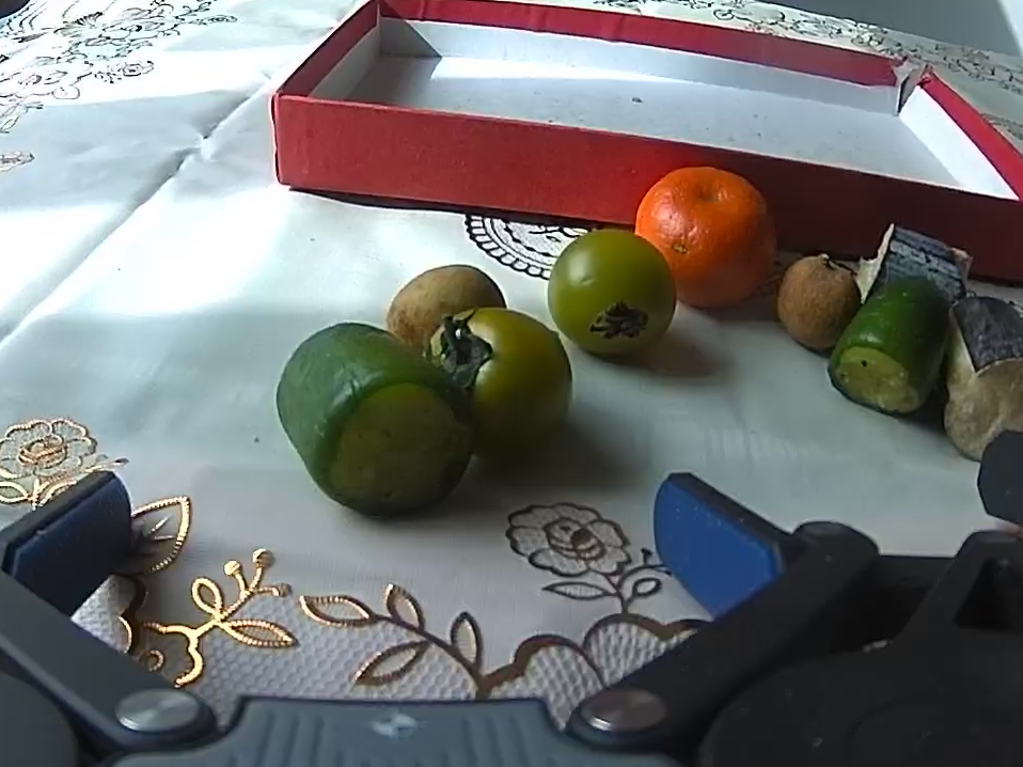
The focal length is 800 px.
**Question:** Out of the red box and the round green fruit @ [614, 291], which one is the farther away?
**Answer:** red box

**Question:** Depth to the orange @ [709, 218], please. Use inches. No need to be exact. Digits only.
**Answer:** 9

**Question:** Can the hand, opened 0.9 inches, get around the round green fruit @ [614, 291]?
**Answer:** no

